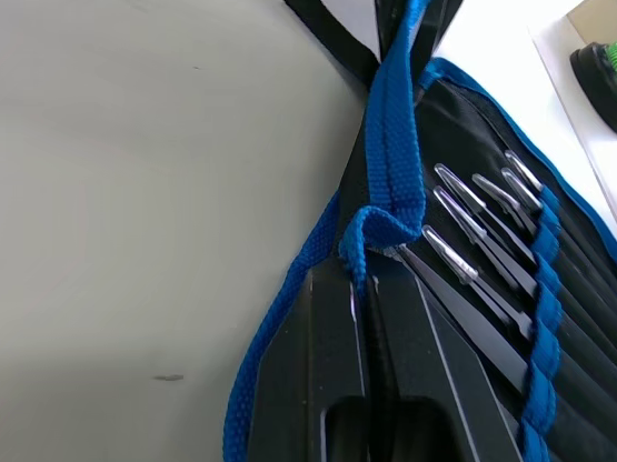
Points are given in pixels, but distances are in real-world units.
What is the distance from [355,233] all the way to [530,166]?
176 millimetres

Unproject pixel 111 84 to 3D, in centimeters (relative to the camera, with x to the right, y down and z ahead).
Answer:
(-5.1, -3.8, 11.3)

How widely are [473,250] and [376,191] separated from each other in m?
0.063

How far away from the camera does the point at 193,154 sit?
117mm

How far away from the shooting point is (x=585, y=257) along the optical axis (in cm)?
20.9

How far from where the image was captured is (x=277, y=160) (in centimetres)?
13.1

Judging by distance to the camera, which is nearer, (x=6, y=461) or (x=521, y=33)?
(x=6, y=461)

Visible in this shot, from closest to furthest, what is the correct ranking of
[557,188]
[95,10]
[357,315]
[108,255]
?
[357,315], [108,255], [95,10], [557,188]

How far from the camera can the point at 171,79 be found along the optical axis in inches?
4.93

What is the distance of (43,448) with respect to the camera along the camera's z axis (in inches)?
2.87

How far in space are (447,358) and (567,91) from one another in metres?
0.356

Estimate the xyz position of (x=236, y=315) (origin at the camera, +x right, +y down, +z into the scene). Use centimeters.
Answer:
(-1.7, 2.0, 10.1)

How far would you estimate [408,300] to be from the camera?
71 mm

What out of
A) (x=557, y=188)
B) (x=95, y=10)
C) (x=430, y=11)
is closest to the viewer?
(x=95, y=10)

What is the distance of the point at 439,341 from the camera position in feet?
0.210

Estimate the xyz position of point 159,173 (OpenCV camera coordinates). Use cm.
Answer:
(-3.7, -1.4, 10.9)

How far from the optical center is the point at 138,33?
126 millimetres

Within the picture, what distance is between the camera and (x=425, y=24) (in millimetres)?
166

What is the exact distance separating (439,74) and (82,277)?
0.187 m

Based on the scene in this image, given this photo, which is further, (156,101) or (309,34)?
(309,34)

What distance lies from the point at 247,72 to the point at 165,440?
0.367 feet

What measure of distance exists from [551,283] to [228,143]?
13.6 cm

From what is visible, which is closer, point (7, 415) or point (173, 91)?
point (7, 415)
